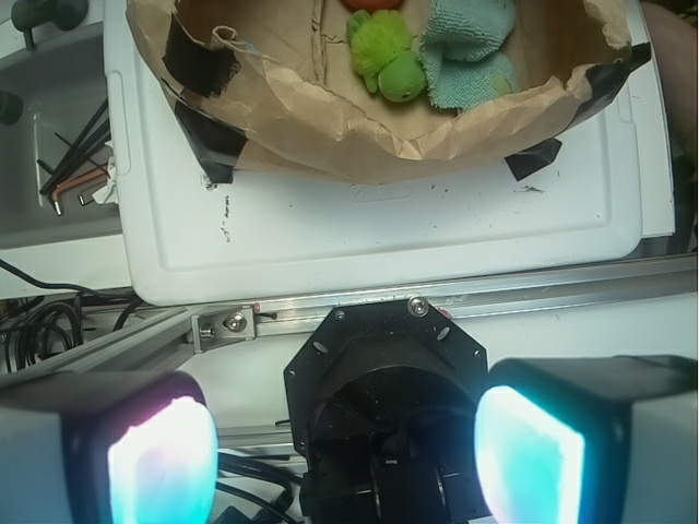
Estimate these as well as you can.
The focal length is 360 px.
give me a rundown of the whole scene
A brown paper container patched with black tape sits on a white plastic lid or board, holding a fuzzy green toy, a teal cloth and part of a red-orange object. Below it are metal rails, a black mounting plate and two gripper fingers glowing pink and cyan. On the left there's a grey bin with hex keys and some black cables.

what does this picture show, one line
A wrist-camera view of a glowing two-finger gripper near a taped brown paper container with a green toy and a teal cloth inside.

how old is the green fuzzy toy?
can't tell from the photo

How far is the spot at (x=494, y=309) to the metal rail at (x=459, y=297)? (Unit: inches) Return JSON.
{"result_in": 1.1}

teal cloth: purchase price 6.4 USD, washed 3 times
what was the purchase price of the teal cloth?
6.4 USD

